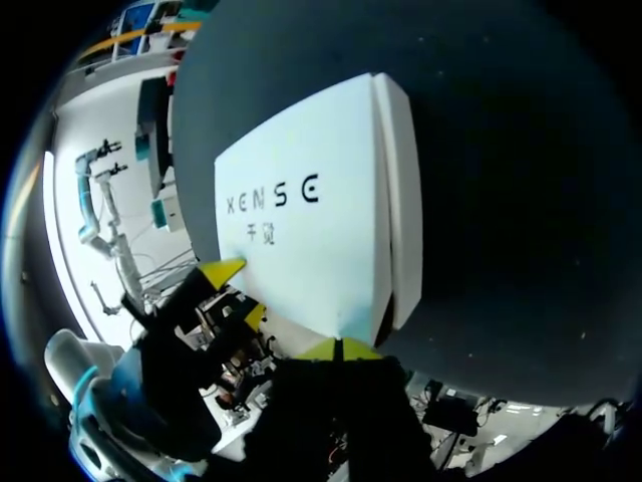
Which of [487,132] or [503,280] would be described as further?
[503,280]

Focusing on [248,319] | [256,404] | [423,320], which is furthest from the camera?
[256,404]

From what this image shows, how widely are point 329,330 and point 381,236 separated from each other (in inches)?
2.55

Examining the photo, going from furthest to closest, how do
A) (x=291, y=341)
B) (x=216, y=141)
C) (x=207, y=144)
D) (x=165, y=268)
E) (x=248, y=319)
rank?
(x=291, y=341), (x=165, y=268), (x=207, y=144), (x=216, y=141), (x=248, y=319)

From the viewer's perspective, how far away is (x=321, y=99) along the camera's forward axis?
9.0 cm

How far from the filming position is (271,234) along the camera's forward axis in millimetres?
137

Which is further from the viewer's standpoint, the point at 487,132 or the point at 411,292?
the point at 411,292

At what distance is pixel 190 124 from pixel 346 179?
0.47 metres

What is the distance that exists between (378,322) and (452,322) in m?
0.07

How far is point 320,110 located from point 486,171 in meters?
0.10

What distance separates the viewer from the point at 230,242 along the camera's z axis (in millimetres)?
184

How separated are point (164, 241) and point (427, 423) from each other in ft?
10.56

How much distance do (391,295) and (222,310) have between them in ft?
8.25

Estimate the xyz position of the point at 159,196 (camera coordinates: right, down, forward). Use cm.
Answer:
(-211.0, -73.5, 179.2)

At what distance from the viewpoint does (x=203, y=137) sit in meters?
0.28

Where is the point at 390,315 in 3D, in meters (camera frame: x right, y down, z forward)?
(0.031, 0.032, 0.111)

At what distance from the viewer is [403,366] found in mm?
187

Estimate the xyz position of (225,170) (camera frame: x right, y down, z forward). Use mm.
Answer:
(-107, -85, 172)

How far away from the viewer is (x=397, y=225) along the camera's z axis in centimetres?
9.5

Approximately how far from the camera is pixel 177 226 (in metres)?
2.07

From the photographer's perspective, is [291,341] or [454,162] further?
[291,341]

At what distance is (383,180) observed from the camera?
88 mm

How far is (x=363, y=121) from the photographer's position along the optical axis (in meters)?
0.08
